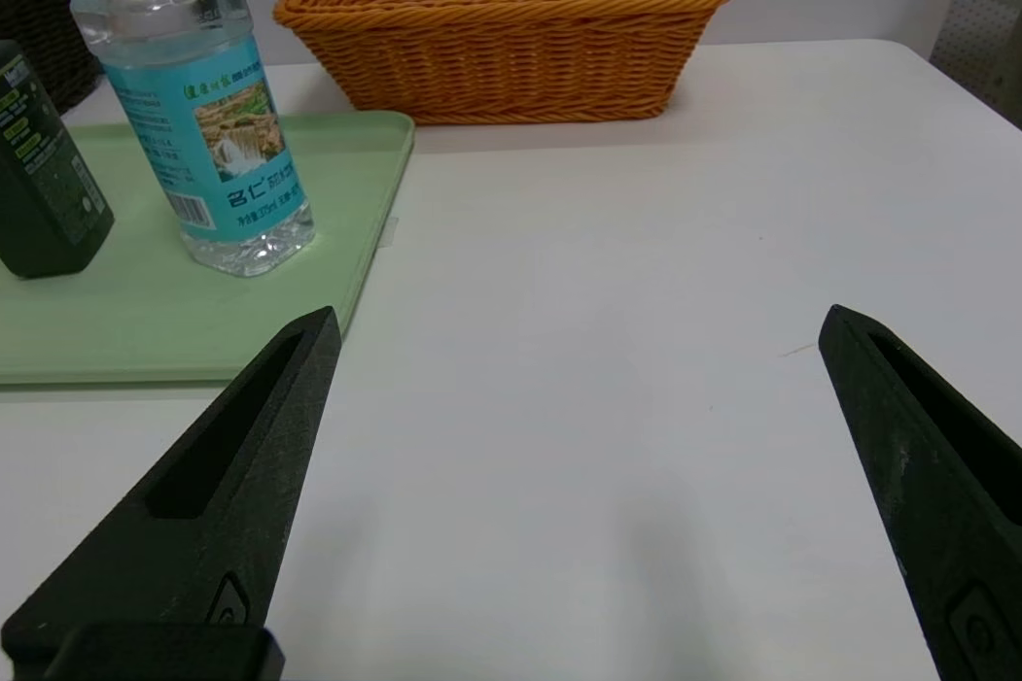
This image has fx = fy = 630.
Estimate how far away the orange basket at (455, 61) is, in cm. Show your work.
Physical size ≈ 23.9 cm
Opposite edges: (321, 62), (685, 62)
Size in pixels = 685 − 321 = 364 px
Distance from the camera = focal length × physical size / size in pixels = 630 × 23.9 / 364 = 41.4 cm
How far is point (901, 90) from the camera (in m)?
0.462
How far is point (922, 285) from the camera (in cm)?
29.2
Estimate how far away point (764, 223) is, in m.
0.337
